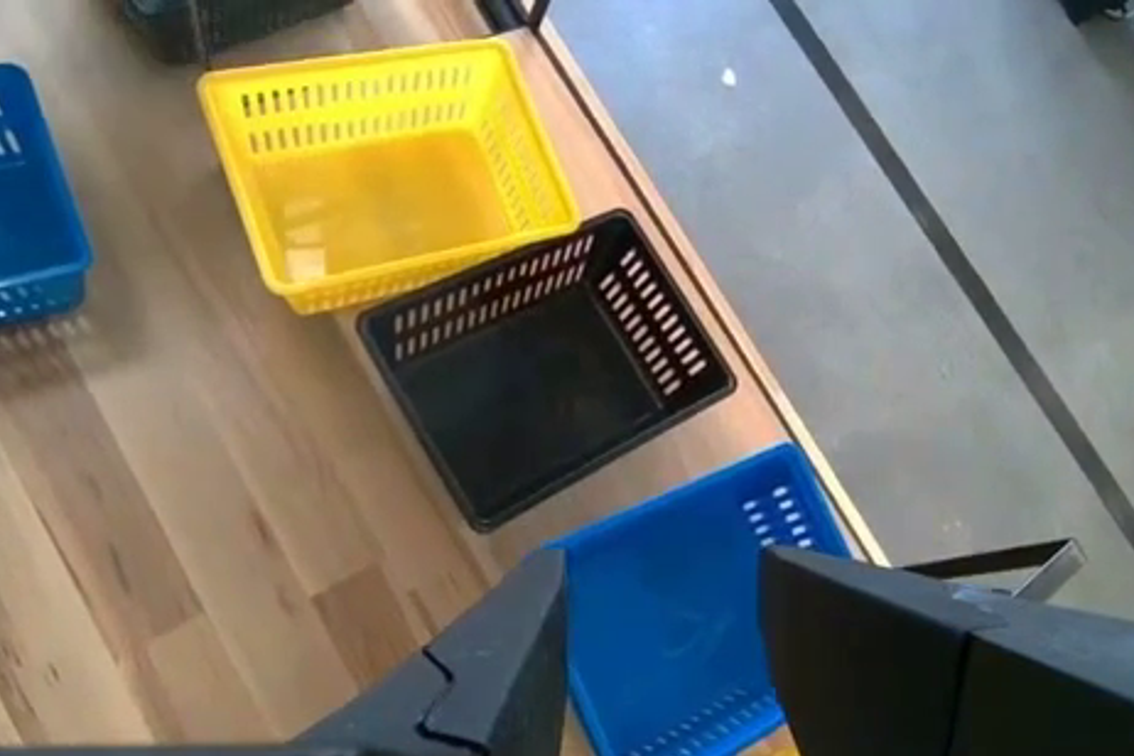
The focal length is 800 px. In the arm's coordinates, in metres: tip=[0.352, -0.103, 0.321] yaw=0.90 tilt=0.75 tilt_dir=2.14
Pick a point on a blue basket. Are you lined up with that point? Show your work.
Blue basket: pixel (688, 612)
Where the gripper would land if lowered vertically: (436, 685)
Error right in the picture: about 0.129 m
Error up in the picture: about 0.039 m
Picture right, in the arm's axes = (cos(yaw), sin(yaw)) = (cos(0.90), sin(0.90)) = (0.622, 0.783)
Picture up, in the arm's axes = (-sin(yaw), cos(yaw)) = (-0.783, 0.622)
Move = error right * picture right + error up * picture up = 0.129 * (0.622, 0.783) + 0.039 * (-0.783, 0.622) = (0.050, 0.125) m
New position = tip + move = (0.352, -0.103) + (0.050, 0.125) = (0.402, 0.022) m
Distance to move = sqrt(0.050^2 + 0.125^2) = 0.135 m
Lined up (within 0.02 m)? 0.135 >= 0.02, so no
